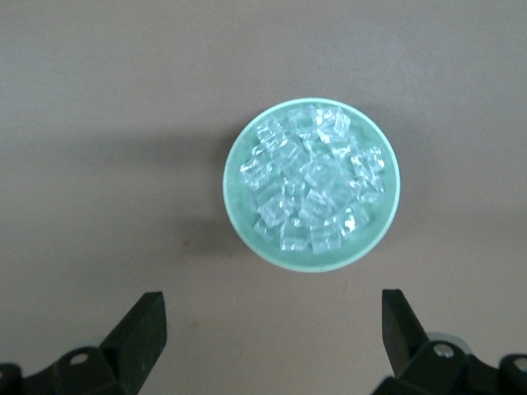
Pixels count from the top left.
Would you say the pale green bowl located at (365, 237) is left or right of the gripper?
Answer: Right
Going 6.9 cm along the direction the fingers point: short of the ice located at (293, 239) still? Write 1 for yes and 0 for no.
Answer: 1
Ignoring left-right and up-down, how far ahead of the fingers along the gripper's pointing direction is the pale green bowl, in cm?
Answer: 13.3 cm
